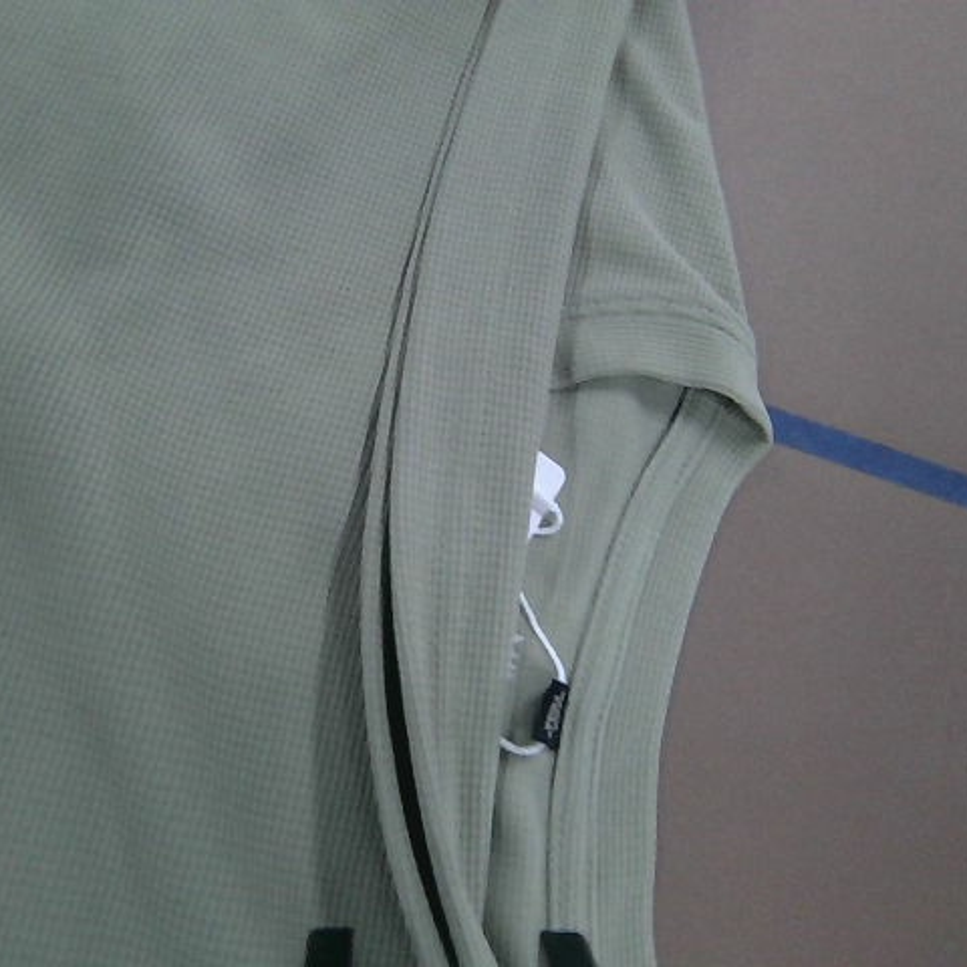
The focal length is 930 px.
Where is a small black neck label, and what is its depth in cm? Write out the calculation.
Position in the image: (548, 726)
Opposite edges: (545, 744), (556, 680)
Span in the image = sqrt((556 - 545)^2 + (744 - 680)^2) = 65 px
True span ≈ 1.4 cm
Distance from the camera = focal length * true span / span in the image = 930 * 1.4 / 65 = 20.0 cm
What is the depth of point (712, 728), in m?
0.226
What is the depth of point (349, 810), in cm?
19.7
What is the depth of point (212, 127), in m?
0.234
